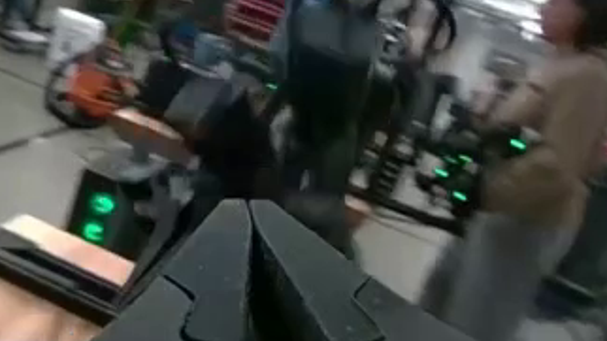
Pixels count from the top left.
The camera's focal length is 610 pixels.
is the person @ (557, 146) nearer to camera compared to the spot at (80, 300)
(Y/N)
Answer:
N.
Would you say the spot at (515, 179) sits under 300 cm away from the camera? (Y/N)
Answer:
Y.
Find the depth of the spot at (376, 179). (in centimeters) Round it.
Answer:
188 cm.
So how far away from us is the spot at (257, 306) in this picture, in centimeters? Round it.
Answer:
9 cm.
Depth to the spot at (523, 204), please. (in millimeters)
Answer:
1786 mm.
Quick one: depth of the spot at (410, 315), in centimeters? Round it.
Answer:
7 cm.
